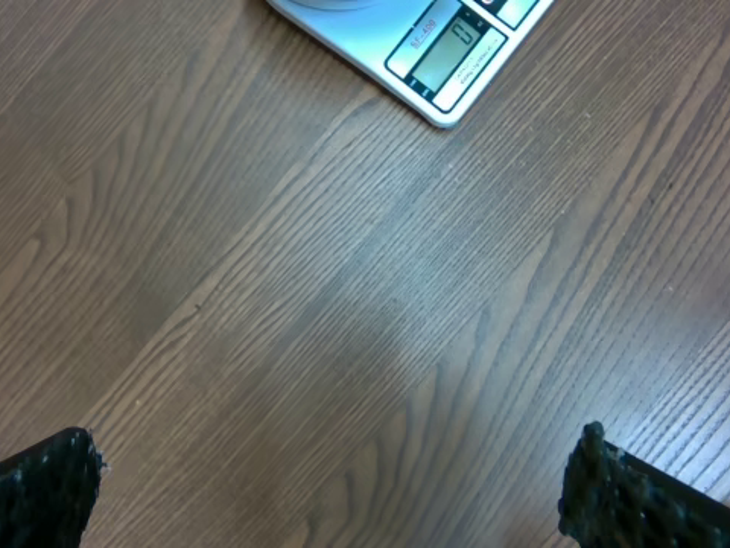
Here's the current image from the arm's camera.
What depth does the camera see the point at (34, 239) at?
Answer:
35.5 centimetres.
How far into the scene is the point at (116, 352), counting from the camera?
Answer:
34.4 centimetres.
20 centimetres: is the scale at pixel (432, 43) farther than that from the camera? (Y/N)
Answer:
Y.
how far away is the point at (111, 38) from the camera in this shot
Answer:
36.7 centimetres.
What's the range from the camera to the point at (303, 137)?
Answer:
35.2 centimetres.
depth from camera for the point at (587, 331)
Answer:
33.0 centimetres.
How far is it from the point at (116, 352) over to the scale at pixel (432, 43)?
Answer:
30.8 centimetres.
